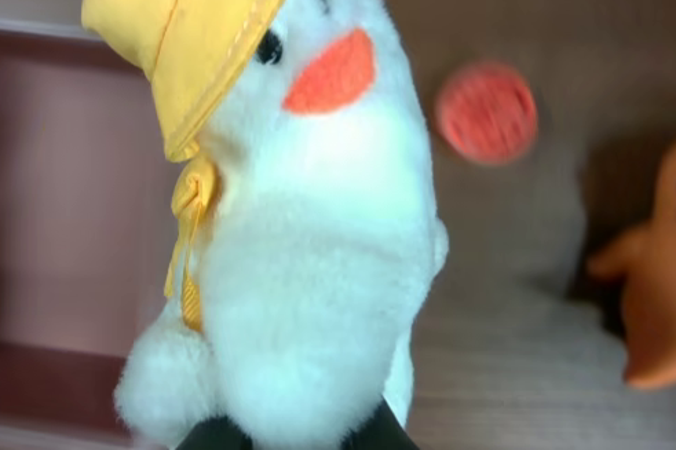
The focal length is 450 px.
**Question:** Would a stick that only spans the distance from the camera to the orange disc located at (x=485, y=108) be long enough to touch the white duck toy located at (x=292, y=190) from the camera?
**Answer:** yes

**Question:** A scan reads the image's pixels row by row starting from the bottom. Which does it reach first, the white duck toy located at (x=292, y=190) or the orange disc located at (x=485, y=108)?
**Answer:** the white duck toy

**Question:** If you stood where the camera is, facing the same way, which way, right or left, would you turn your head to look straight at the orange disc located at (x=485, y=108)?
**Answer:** right

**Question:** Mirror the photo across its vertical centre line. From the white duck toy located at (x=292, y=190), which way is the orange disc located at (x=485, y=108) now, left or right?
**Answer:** left

